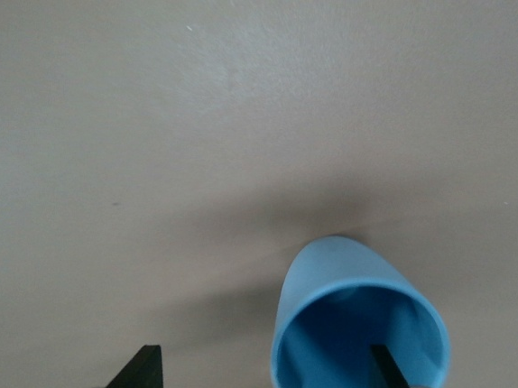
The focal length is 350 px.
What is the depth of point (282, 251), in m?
0.243
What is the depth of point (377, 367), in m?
0.132
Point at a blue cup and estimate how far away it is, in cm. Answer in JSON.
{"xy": [346, 302], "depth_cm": 25.0}
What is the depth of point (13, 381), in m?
0.270
